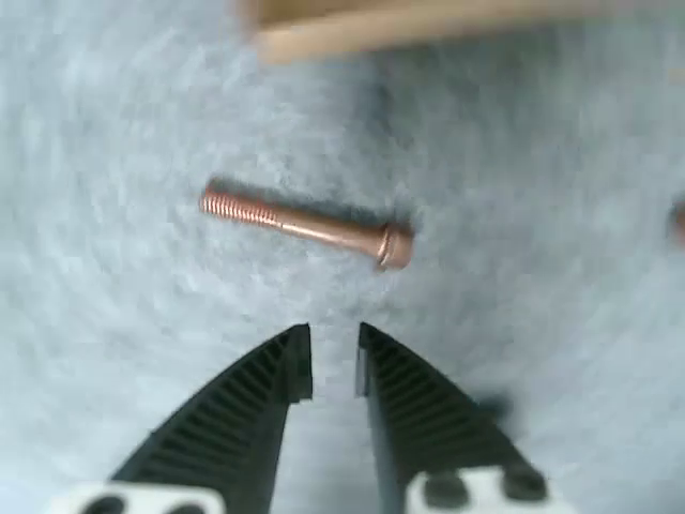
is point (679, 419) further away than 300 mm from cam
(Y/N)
N.
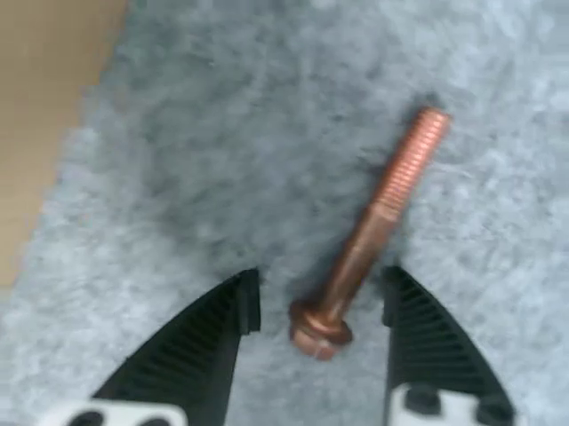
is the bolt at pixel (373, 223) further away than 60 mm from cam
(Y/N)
Y.
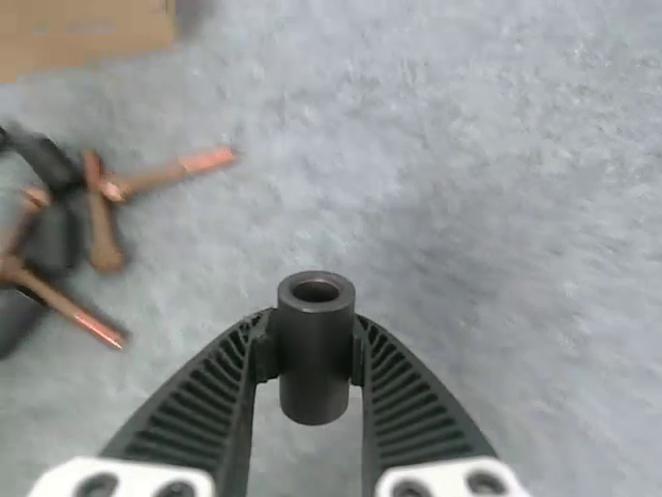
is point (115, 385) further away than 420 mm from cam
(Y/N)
N.
